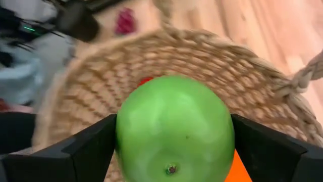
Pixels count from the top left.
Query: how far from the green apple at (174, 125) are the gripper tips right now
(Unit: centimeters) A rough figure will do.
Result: 3
